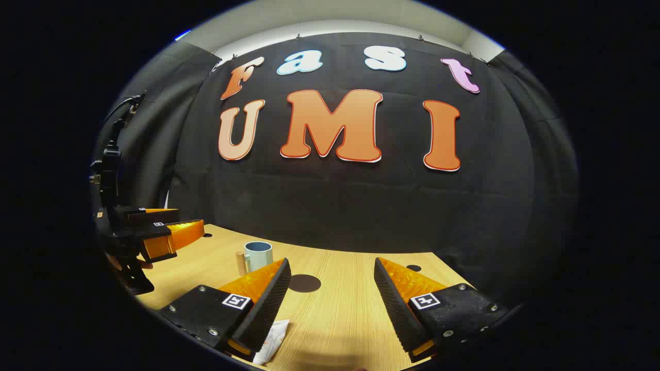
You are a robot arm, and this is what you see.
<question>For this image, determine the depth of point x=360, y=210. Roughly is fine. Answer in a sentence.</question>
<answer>The distance between the lens and point x=360, y=210 is 55 centimetres.</answer>
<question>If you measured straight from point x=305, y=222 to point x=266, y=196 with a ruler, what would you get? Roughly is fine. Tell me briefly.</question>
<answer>Straight-line distance, point x=305, y=222 to point x=266, y=196: 20 centimetres.</answer>
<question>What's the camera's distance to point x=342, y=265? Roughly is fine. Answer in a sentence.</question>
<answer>The distance between the lens and point x=342, y=265 is 47 centimetres.</answer>
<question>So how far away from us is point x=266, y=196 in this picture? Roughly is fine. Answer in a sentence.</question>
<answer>Along the camera's viewing axis, point x=266, y=196 is 62 centimetres out.</answer>
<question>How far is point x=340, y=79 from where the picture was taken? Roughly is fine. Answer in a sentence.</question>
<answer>Point x=340, y=79 lies at roughly 49 centimetres from the camera.</answer>
